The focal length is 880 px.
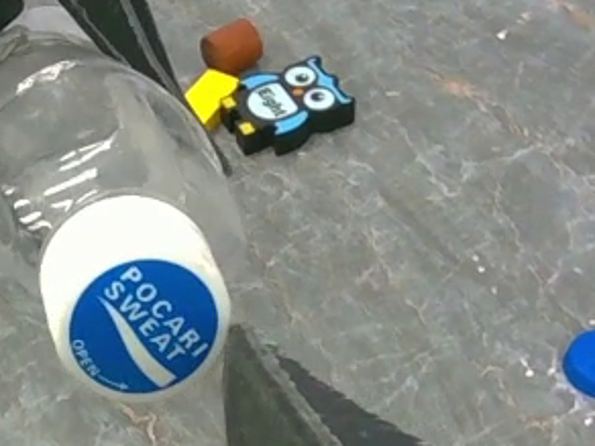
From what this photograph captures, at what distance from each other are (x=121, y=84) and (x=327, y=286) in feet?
0.963

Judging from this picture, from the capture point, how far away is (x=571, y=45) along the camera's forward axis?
22.80 inches

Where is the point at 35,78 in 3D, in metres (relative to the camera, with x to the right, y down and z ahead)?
(-0.057, -0.032, 0.186)

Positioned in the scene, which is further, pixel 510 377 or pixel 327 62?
pixel 327 62

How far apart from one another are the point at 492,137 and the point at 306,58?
0.116 meters

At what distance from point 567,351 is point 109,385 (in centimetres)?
33.5

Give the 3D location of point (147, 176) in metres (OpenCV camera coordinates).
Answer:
(-0.029, -0.009, 0.166)

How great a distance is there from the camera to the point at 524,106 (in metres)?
0.546

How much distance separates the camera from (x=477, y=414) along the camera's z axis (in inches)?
16.54

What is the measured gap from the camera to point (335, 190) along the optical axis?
0.507 metres

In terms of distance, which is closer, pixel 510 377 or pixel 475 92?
pixel 510 377

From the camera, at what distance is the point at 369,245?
0.481 metres

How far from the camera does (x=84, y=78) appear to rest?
0.183m

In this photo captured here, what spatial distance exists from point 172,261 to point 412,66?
1.496 feet

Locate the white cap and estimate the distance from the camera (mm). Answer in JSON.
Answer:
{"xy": [137, 322], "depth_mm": 136}

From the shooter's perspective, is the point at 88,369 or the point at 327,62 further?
the point at 327,62

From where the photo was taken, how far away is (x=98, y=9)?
0.202 metres

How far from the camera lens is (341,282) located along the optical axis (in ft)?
1.528
